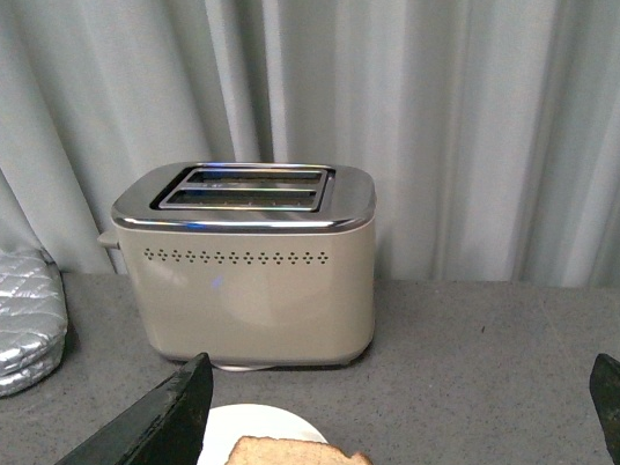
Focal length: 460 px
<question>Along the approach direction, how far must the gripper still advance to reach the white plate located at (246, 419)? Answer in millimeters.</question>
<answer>222 mm.</answer>
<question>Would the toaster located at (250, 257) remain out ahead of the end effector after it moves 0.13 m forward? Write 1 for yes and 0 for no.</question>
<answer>1</answer>
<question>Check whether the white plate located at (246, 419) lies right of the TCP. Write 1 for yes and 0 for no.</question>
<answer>0</answer>
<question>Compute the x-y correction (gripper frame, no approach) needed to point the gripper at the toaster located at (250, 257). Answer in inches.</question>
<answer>4.1 in to the left / 5.4 in down.</answer>
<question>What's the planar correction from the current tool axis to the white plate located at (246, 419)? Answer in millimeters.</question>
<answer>109 mm to the left / 272 mm down.</answer>
